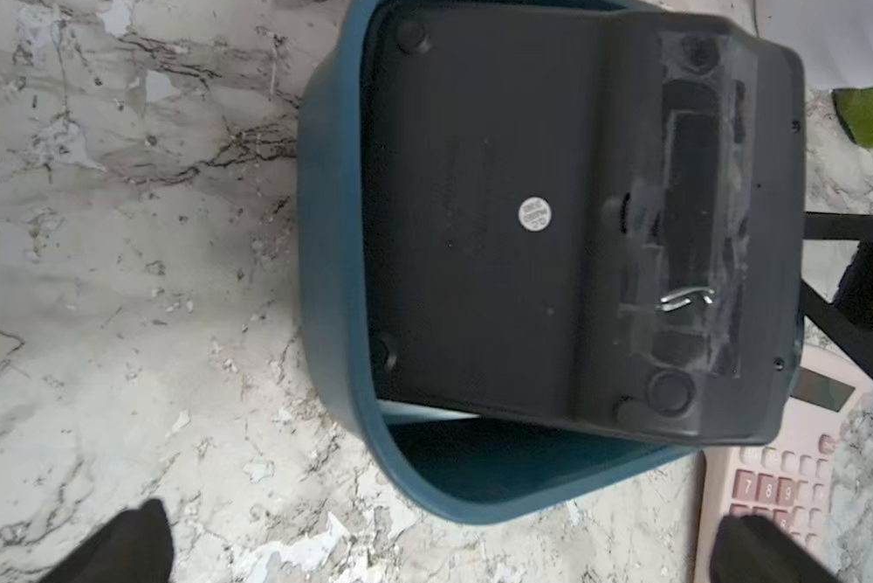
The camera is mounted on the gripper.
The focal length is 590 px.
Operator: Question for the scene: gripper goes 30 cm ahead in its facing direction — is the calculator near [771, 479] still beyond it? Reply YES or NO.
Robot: NO
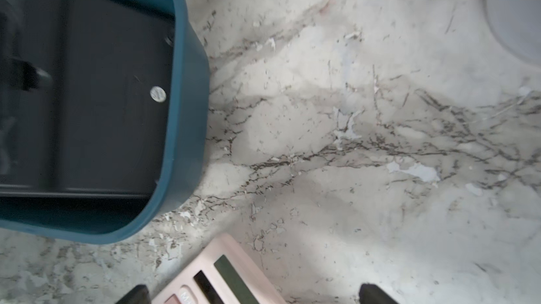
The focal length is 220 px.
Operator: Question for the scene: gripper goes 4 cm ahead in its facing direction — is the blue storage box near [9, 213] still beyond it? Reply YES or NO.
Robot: YES
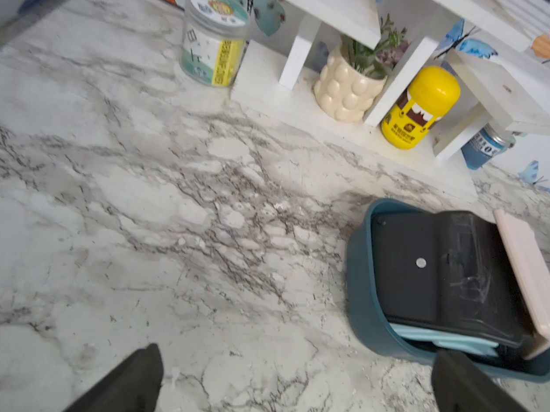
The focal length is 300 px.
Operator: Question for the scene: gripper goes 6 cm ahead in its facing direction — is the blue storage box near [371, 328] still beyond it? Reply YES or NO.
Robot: YES
